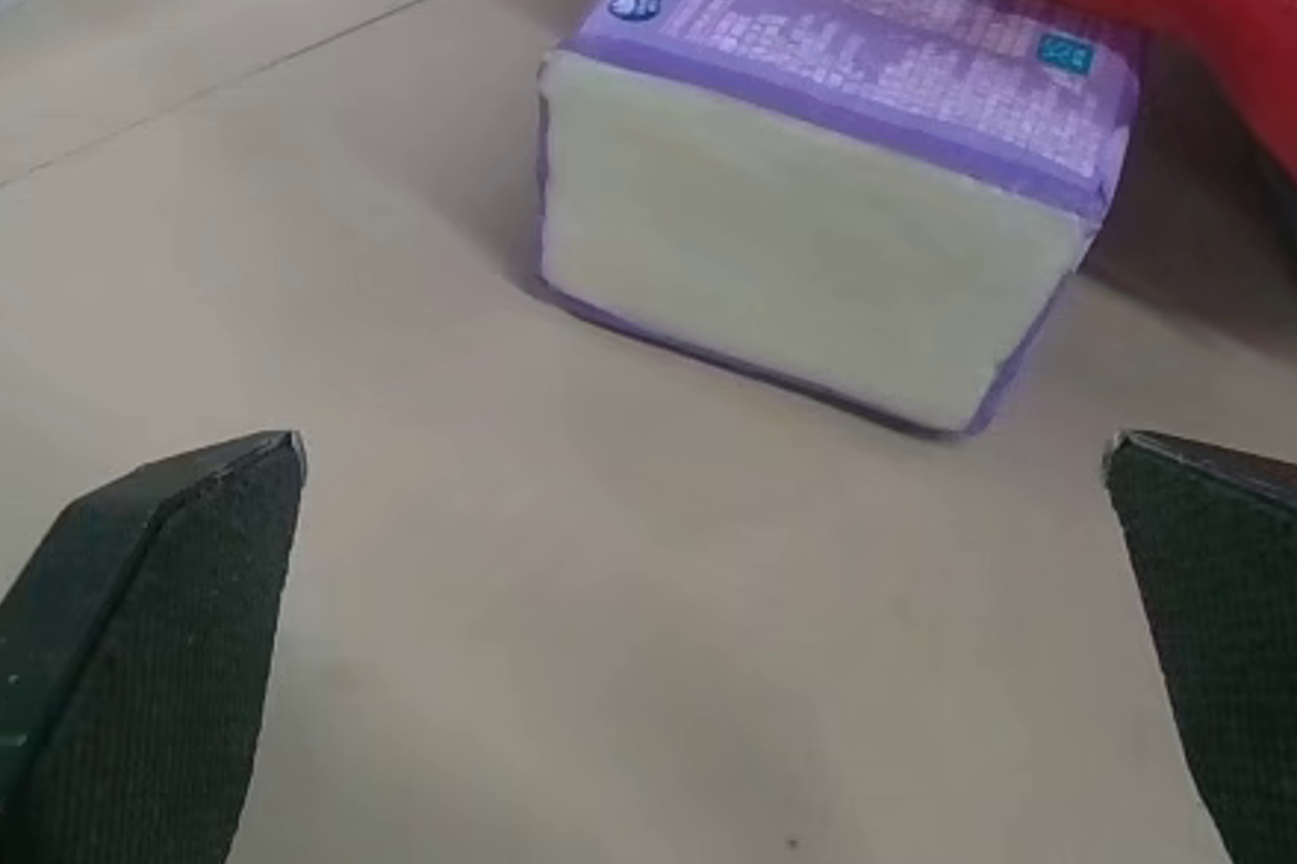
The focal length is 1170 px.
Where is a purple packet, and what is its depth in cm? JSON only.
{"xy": [832, 137], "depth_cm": 17.6}
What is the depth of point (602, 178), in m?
0.197
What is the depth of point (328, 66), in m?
0.259
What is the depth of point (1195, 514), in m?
0.087
